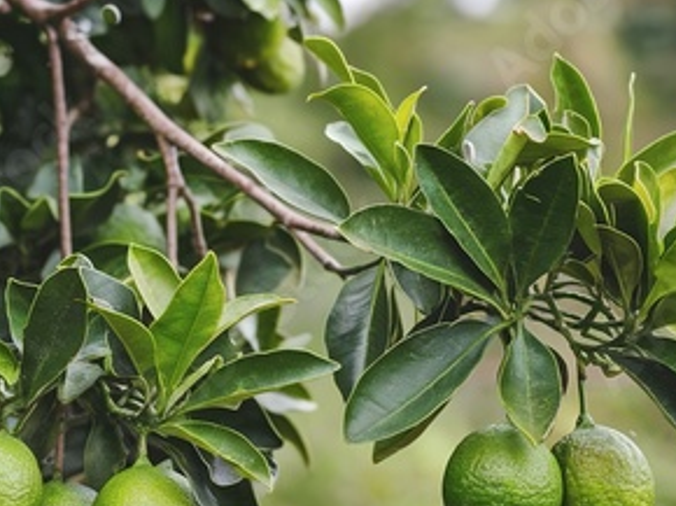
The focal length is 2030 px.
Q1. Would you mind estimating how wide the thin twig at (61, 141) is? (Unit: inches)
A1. 0.2 in

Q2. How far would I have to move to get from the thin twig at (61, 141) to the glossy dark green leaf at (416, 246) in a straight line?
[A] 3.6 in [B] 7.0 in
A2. B

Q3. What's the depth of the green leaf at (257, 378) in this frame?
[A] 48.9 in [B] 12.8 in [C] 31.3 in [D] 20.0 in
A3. C

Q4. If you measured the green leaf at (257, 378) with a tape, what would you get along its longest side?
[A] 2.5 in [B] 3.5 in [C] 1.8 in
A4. A

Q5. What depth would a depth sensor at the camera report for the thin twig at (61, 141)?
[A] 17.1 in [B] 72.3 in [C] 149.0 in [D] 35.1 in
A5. D

